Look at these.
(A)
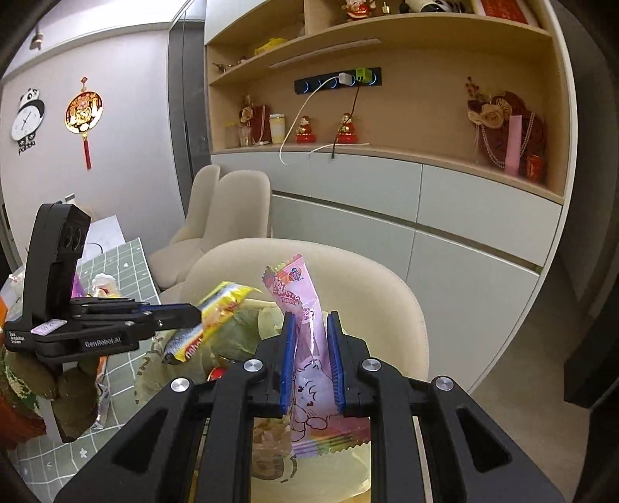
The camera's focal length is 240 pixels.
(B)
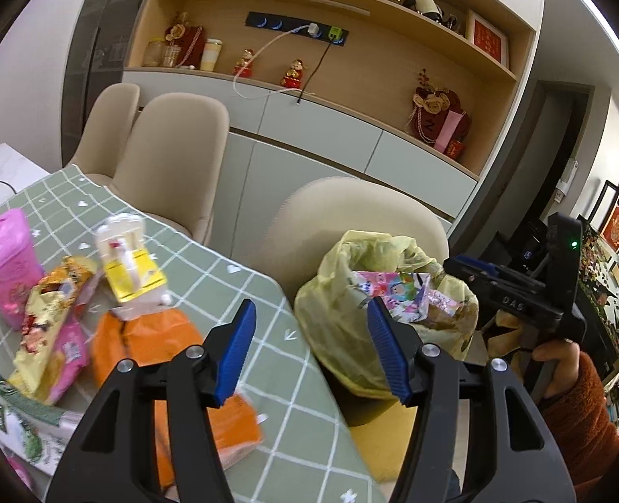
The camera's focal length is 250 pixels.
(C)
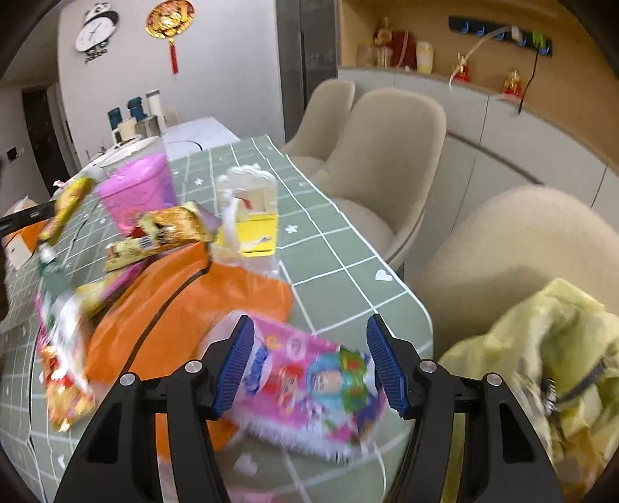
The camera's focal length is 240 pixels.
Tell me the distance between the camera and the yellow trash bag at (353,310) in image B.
Estimated at 9.2 inches.
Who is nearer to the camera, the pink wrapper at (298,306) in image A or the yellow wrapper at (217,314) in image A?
The pink wrapper is nearer.
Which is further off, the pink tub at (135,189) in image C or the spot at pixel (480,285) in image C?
The pink tub at (135,189) in image C is further.
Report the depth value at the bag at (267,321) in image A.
The bag at (267,321) in image A sits about 10.6 inches away.
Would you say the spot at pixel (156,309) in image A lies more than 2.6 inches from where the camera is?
Yes.
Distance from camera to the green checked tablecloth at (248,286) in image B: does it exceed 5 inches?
Yes.
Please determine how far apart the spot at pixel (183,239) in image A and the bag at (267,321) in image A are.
I get 53.8 inches.
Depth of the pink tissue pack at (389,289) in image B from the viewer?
That's 11.9 inches.
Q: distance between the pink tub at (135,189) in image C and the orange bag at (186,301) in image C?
My estimate is 5.6 inches.
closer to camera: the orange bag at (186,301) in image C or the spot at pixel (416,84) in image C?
The orange bag at (186,301) in image C is in front.
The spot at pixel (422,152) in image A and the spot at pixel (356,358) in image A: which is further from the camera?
That's the spot at pixel (422,152) in image A.
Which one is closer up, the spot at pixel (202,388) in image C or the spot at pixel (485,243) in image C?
the spot at pixel (202,388) in image C
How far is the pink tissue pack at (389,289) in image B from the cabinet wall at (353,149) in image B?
My estimate is 24.9 inches.
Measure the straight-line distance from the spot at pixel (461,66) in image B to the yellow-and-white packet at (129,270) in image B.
Straight line: 51.3 inches.
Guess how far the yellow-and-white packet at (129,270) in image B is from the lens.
6.8 inches from the camera.
